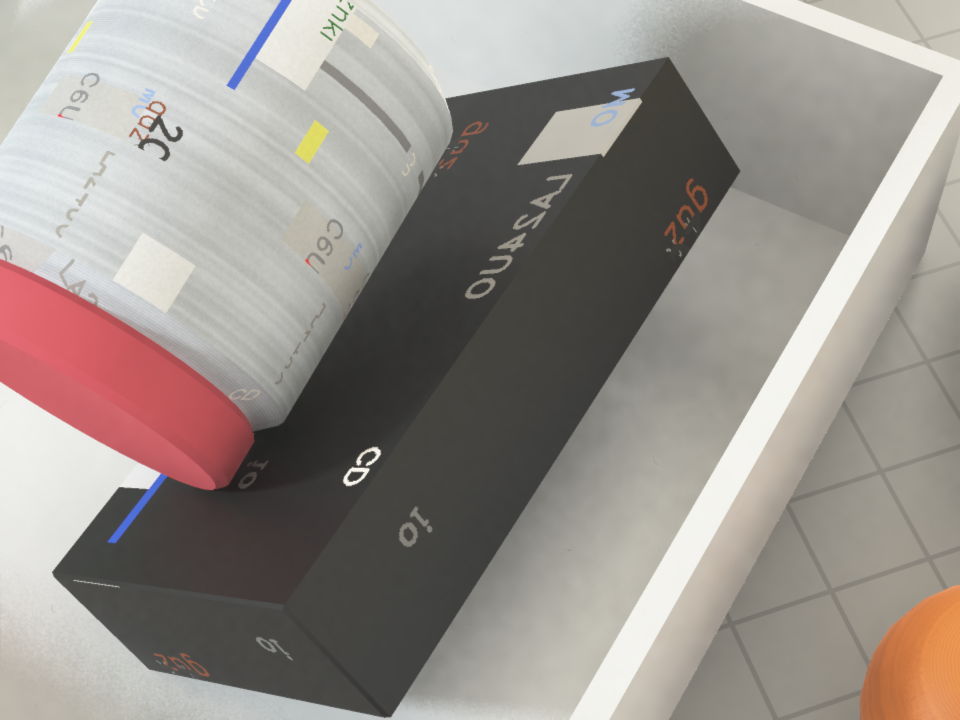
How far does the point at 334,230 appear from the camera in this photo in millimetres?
374

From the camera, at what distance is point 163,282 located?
35.2cm

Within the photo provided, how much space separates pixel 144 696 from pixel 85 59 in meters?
0.15

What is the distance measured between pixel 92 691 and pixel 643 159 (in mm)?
184

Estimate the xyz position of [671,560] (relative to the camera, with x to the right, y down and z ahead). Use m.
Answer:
(0.039, 0.041, 0.367)

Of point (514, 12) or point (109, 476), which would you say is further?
point (514, 12)

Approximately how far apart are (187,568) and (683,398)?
0.502 ft

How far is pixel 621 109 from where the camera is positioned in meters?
0.42

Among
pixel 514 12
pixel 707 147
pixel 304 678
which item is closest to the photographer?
pixel 304 678

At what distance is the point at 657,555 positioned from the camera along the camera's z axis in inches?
17.67

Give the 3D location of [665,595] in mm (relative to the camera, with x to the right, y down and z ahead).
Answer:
(38, 48, 363)

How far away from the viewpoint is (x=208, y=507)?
0.40m

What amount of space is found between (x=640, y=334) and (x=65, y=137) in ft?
0.60

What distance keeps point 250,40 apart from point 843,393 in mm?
192

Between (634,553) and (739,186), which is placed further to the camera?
(739,186)

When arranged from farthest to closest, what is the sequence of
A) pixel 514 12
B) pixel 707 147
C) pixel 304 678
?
pixel 514 12 → pixel 707 147 → pixel 304 678

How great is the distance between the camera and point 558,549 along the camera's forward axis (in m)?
0.45

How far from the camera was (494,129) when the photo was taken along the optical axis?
0.46m

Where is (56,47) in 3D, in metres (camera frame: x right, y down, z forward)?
(-0.131, -0.097, 0.554)

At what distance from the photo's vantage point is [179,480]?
0.41m

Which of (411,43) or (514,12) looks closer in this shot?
(411,43)

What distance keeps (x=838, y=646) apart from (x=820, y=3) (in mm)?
221

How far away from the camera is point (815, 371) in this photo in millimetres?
405
